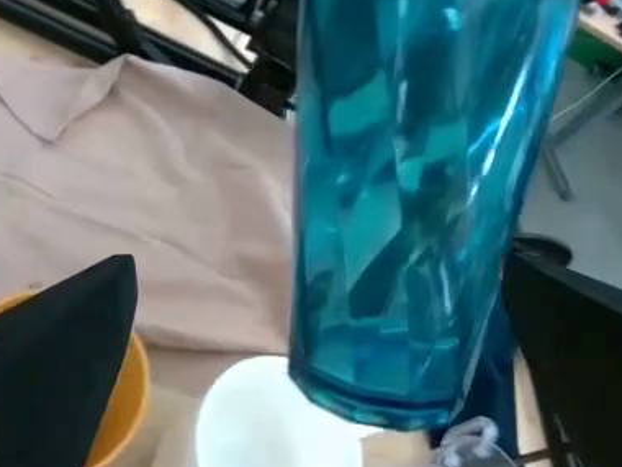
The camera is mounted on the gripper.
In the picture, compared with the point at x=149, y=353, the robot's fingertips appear higher.
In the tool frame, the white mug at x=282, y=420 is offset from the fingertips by 0.1 inches left, 5.5 inches down and 4.0 inches forward.
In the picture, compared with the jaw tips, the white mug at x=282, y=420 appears lower.
